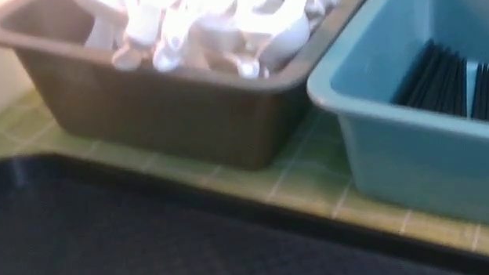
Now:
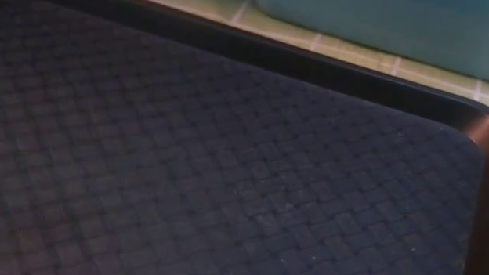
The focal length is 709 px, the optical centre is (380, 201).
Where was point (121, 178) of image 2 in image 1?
out of view
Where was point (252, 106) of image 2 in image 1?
out of view
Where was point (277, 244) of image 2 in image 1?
out of view
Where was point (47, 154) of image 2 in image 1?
out of view
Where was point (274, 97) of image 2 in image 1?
out of view
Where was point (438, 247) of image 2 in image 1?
out of view
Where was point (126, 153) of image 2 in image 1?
out of view
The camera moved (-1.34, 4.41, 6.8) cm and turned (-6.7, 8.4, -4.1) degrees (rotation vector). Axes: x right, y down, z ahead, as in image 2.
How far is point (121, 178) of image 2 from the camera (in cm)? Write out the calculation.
In image 1: out of view, so can't triangulate
Depth ~ 29.1 cm
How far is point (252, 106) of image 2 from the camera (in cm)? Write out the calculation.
In image 1: out of view, so can't triangulate
Depth ~ 33.9 cm
